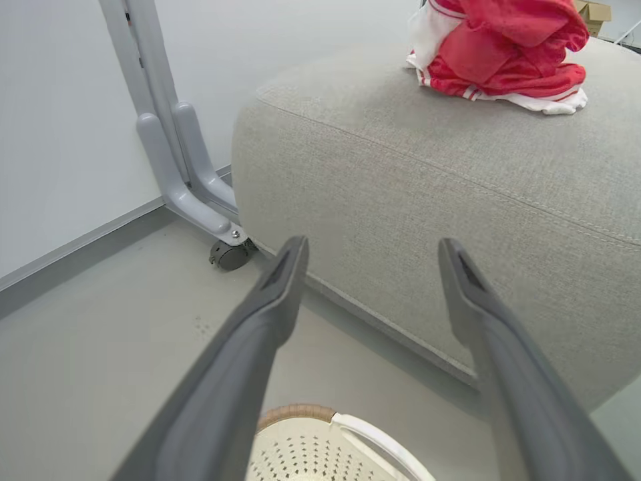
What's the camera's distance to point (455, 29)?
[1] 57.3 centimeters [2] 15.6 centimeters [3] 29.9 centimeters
3
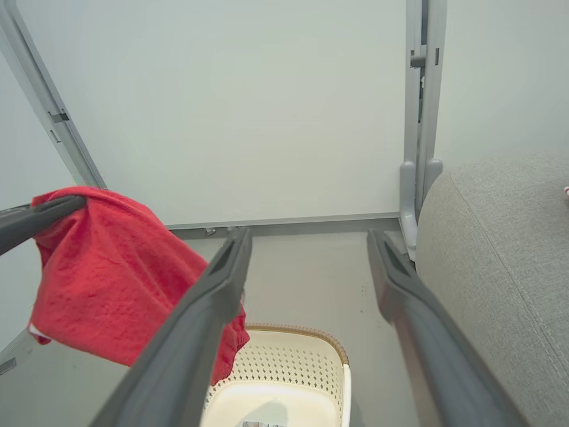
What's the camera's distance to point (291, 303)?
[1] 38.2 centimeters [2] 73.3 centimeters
2
